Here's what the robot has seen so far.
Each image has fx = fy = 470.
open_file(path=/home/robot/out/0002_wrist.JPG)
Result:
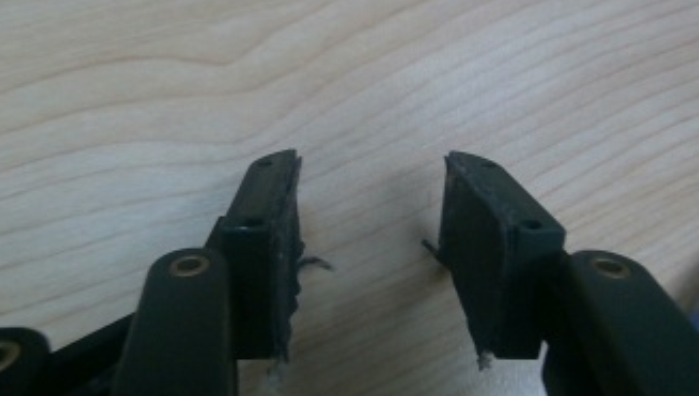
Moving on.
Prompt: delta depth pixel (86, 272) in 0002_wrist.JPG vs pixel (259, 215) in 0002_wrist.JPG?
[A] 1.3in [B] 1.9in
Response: [A]

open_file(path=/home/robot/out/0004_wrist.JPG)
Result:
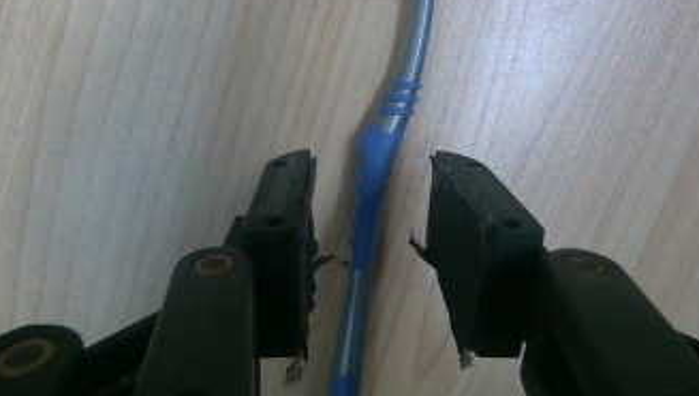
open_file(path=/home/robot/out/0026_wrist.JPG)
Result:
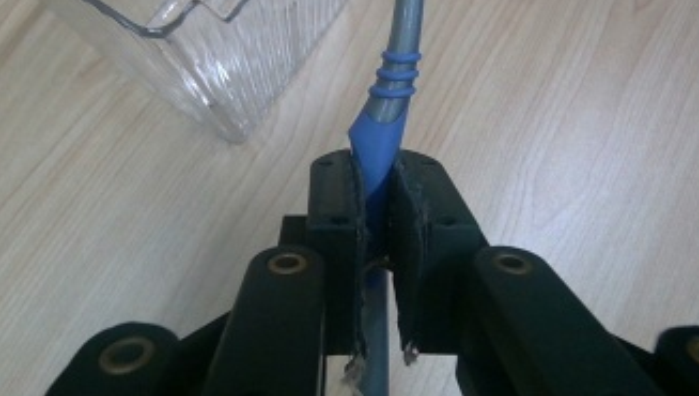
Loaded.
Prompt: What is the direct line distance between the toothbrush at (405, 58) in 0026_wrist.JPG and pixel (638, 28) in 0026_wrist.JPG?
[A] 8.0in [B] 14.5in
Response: [A]

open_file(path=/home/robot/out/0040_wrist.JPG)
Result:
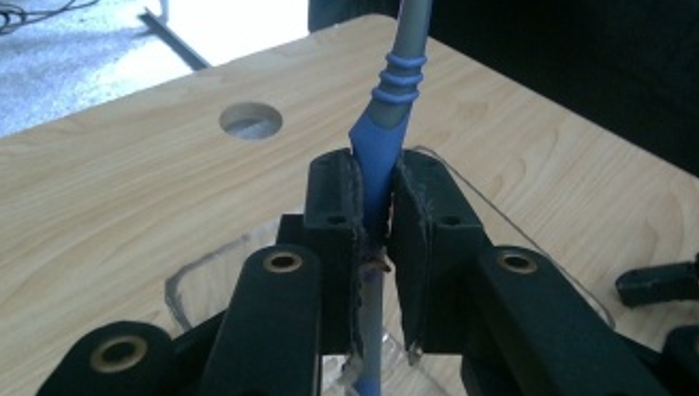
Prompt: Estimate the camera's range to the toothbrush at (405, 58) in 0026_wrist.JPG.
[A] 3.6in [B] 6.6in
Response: [A]

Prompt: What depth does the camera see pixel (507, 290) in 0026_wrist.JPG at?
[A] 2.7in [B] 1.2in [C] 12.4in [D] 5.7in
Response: [A]

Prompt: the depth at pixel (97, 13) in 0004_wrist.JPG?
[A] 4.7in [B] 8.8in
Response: [A]

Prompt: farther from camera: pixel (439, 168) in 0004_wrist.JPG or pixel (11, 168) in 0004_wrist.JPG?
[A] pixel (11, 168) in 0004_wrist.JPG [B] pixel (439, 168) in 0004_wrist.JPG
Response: [A]

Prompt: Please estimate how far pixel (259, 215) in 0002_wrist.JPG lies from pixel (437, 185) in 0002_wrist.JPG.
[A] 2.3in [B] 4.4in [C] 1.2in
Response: [A]

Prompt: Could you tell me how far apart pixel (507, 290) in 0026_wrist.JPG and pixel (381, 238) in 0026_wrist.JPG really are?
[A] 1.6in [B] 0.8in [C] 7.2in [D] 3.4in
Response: [A]

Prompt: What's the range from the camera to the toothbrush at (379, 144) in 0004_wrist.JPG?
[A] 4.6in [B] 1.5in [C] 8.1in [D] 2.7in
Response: [A]

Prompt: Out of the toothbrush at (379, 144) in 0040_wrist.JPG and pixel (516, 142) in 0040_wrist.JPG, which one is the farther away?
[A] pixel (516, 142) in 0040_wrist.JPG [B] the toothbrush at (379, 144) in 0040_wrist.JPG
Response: [A]

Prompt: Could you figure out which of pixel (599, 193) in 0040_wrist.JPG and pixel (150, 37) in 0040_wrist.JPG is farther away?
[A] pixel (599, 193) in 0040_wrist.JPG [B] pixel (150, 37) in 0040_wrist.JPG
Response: [B]

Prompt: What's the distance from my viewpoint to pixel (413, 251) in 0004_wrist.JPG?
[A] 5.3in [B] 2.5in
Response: [A]

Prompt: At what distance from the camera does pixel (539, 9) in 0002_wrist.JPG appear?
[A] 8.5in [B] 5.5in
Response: [B]

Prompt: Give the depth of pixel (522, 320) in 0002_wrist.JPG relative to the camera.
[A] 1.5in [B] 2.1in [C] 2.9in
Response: [C]

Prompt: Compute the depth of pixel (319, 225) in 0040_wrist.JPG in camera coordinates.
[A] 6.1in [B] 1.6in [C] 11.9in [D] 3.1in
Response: [D]

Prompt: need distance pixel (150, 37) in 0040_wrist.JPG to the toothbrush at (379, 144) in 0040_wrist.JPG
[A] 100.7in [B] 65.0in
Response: [B]

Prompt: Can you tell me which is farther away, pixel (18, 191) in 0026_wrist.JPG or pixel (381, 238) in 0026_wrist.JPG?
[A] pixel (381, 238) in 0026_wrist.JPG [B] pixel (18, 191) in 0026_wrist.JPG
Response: [B]

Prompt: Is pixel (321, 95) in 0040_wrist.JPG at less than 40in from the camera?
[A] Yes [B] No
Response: [A]

